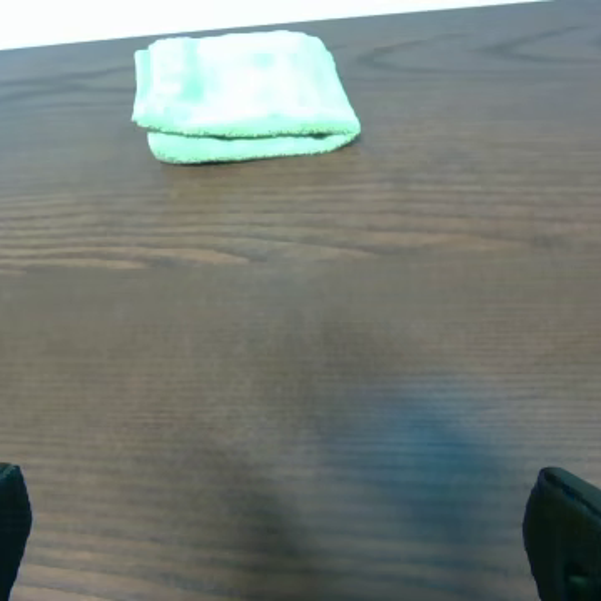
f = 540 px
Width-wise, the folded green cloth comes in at 14.9cm.
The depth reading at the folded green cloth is 37.7cm.
